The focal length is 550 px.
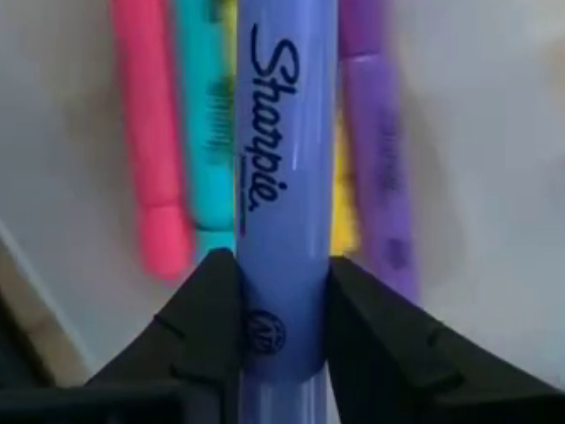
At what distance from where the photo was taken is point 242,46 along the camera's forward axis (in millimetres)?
87

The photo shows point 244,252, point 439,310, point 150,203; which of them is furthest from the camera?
point 439,310

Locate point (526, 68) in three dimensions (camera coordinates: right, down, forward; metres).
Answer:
(0.084, -0.050, 0.195)

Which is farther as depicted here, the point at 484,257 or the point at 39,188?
the point at 484,257

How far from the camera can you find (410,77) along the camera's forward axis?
0.623ft

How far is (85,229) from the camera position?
192mm

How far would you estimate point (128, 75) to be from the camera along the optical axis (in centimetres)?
16.0

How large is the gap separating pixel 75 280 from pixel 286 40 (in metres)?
0.147

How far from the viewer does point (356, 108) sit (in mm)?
174

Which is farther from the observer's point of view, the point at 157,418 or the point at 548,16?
the point at 548,16

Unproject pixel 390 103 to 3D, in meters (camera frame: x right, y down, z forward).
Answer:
(0.034, -0.035, 0.176)

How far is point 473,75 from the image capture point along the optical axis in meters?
0.193

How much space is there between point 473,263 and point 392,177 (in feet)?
0.204

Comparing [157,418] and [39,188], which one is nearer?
[157,418]

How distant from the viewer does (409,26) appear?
0.602 feet

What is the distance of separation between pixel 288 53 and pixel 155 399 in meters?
0.062

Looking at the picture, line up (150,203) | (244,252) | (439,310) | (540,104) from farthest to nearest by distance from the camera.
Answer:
(439,310) > (540,104) > (150,203) > (244,252)

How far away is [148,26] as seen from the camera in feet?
0.507

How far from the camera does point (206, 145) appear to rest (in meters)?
0.166

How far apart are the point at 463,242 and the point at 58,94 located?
156mm

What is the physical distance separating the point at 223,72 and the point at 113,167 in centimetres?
5.5

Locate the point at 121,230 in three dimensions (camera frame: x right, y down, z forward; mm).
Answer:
(-58, 7, 194)

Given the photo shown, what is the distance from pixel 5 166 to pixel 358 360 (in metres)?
0.149
